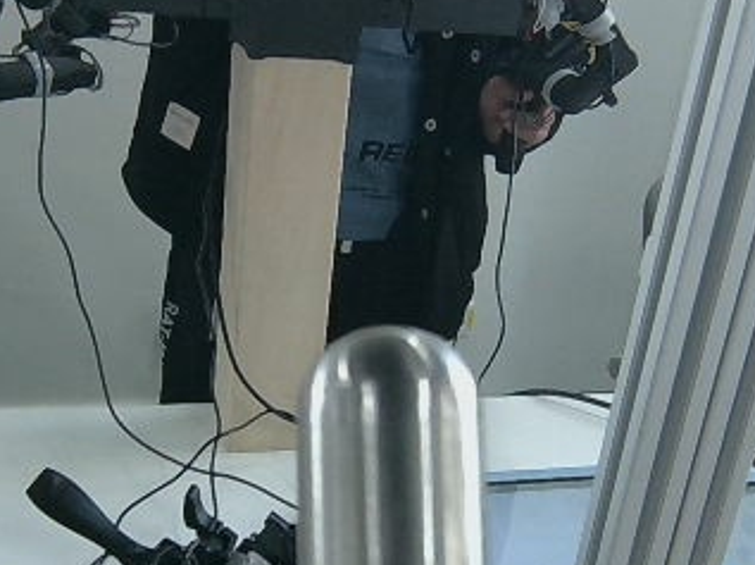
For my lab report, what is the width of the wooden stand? 106 mm.
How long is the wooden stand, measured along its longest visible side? 340 mm.
